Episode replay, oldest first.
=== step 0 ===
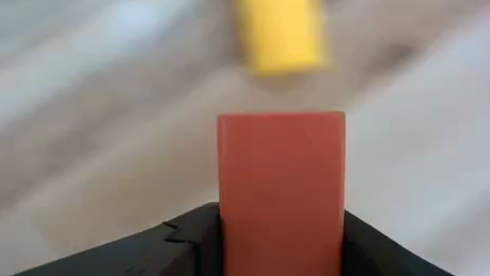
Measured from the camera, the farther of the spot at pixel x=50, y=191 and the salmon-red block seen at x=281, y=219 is the spot at pixel x=50, y=191.
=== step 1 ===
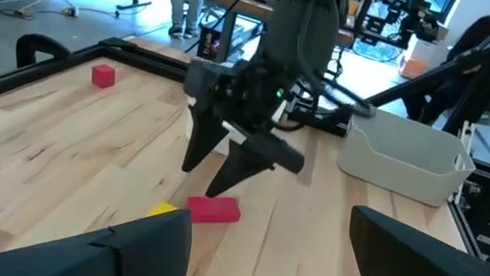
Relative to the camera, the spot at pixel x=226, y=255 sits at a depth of 15 in.
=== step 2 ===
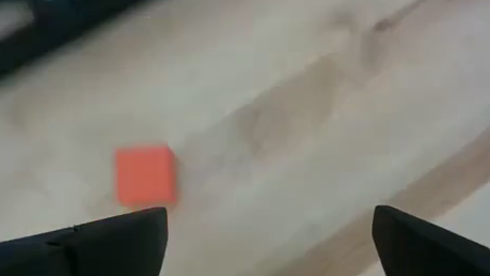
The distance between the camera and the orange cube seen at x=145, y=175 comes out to 8 in.
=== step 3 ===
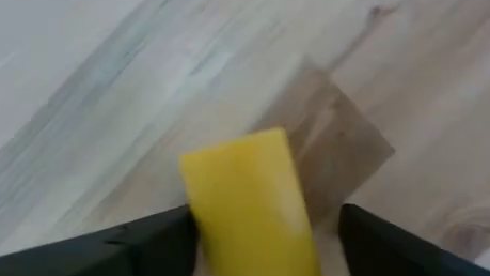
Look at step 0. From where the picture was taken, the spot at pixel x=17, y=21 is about 6 in away.
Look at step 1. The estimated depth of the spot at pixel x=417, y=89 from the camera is 26 in.
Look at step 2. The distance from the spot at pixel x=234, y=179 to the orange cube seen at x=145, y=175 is 2 in.
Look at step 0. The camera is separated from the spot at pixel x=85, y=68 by 6 in.
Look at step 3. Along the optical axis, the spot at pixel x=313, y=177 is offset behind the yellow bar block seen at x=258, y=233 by 1 in.
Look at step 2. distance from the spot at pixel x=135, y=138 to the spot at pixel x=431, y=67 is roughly 8 in
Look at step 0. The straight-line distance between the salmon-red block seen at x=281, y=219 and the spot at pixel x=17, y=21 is 6 in.
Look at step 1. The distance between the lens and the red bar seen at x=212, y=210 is 16 in.
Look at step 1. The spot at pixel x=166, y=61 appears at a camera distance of 31 in.
